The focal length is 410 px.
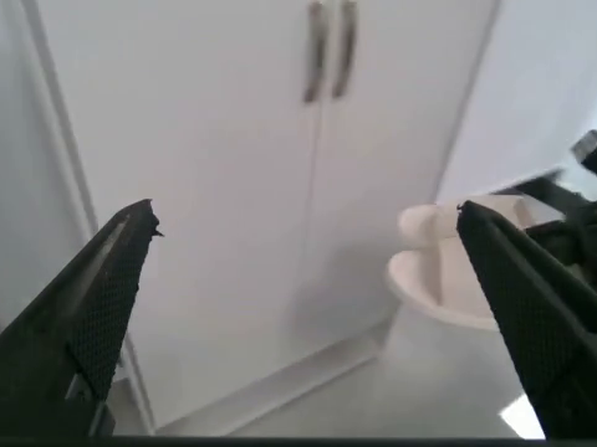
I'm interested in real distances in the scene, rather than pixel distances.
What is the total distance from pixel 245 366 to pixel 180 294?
266mm

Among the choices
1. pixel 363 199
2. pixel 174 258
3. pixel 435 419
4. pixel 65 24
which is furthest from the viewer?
pixel 435 419

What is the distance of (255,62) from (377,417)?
0.74 meters

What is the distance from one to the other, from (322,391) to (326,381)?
23 millimetres

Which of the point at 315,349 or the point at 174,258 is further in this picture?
the point at 315,349

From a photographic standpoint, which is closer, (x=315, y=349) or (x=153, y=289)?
(x=153, y=289)

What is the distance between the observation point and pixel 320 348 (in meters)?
0.88

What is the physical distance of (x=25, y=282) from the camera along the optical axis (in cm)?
68.6

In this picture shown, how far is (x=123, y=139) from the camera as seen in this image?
378 millimetres

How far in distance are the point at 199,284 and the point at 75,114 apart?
27.6 cm

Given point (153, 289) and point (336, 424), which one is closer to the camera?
point (153, 289)

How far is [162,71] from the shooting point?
0.37 meters

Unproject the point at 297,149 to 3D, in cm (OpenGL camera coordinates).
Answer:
(-0.1, 9.4, -51.7)

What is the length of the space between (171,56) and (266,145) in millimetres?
154

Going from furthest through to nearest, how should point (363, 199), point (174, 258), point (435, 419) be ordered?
point (435, 419)
point (363, 199)
point (174, 258)

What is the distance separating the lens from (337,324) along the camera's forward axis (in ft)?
2.82

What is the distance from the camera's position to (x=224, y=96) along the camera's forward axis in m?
0.42

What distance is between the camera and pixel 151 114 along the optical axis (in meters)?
0.38

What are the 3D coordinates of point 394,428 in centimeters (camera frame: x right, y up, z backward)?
(19.5, -41.8, -82.7)

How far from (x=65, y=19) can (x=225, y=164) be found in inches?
8.13

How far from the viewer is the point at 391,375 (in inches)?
35.90

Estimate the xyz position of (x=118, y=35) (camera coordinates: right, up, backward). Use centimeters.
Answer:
(-14.9, 15.7, -33.0)

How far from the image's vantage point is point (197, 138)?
42.3 centimetres
